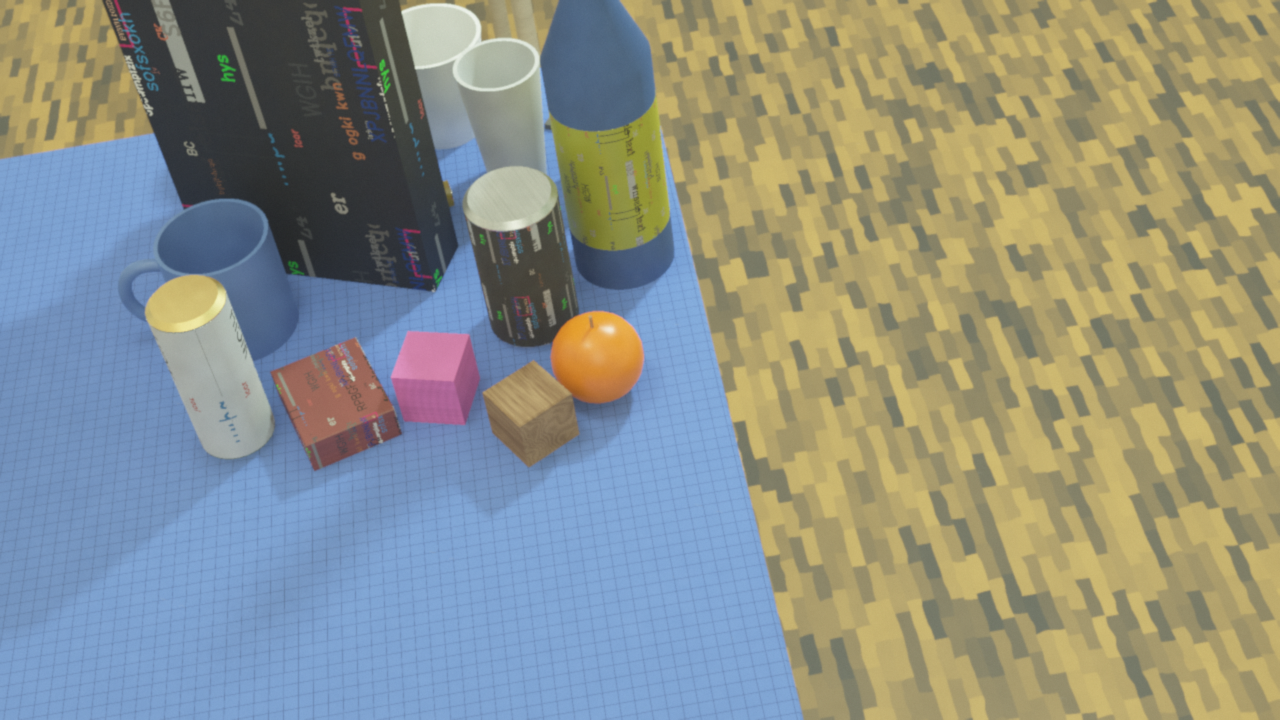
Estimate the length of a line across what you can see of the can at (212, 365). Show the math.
Real size ≈ 5.2 cm
Opposite edges: (174, 381), (248, 352)
Size in the image = sqrt((248 - 174)^2 + (381 - 352)^2) = 79 px
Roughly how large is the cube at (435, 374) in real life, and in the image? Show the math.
Real size ≈ 6.2 cm
Opposite edges: (432, 422), (438, 333)
Size in the image = sqrt((438 - 432)^2 + (422 - 333)^2) = 89 px
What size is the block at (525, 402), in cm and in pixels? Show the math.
Real size ≈ 5.8 cm
Opposite edges: (508, 377), (556, 449)
Size in the image = sqrt((556 - 508)^2 + (449 - 377)^2) = 87 px
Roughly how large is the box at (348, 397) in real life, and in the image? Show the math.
Real size ≈ 6.6 cm
Opposite edges: (291, 422), (380, 384)
Size in the image = sqrt((380 - 291)^2 + (422 - 384)^2) = 97 px
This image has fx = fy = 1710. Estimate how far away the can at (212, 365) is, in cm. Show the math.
Depth = focal length * real size / size in the image = 1710 * 5.2 / 79 = 112.6 cm
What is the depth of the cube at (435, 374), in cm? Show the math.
Depth = focal length * real size / size in the image = 1710 * 6.2 / 89 = 119.1 cm
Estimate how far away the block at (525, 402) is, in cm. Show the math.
Depth = focal length * real size / size in the image = 1710 * 5.8 / 87 = 114.0 cm
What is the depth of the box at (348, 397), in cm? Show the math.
Depth = focal length * real size / size in the image = 1710 * 6.6 / 97 = 116.4 cm
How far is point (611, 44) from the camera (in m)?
1.13
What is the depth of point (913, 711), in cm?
195.0
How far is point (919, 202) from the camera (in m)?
2.54
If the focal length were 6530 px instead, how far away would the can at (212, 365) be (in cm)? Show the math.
Depth = focal length * real size / size in the image = 6530 * 5.2 / 79 = 429.8 cm
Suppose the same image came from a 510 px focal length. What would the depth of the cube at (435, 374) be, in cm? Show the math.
Depth = focal length * real size / size in the image = 510 * 6.2 / 89 = 35.5 cm
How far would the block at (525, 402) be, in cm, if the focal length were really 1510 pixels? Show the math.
Depth = focal length * real size / size in the image = 1510 * 5.8 / 87 = 100.7 cm
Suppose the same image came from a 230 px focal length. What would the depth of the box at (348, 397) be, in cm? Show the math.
Depth = focal length * real size / size in the image = 230 * 6.6 / 97 = 15.6 cm
